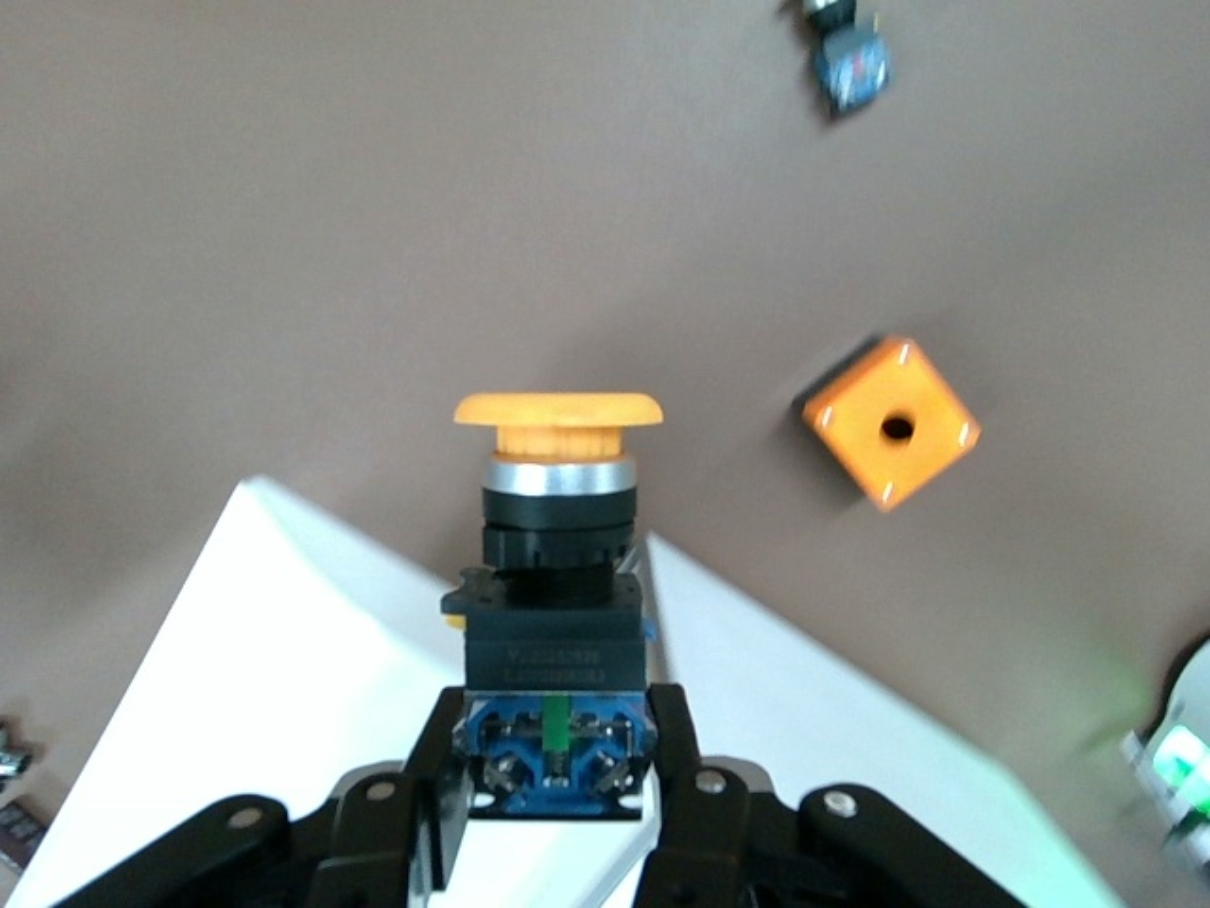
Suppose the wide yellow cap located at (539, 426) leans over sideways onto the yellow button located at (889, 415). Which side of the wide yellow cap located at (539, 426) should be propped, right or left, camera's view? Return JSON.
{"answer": "right"}
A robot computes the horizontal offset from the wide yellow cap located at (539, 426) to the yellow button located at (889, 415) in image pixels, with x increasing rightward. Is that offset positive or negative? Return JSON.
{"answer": "positive"}
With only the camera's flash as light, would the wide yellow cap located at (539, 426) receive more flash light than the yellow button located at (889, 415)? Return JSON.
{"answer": "yes"}
